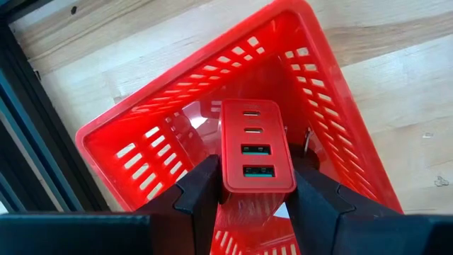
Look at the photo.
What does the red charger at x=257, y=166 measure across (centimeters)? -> ~2.7 cm
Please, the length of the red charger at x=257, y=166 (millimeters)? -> ~59 mm
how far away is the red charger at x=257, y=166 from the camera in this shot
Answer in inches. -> ~3.4 in
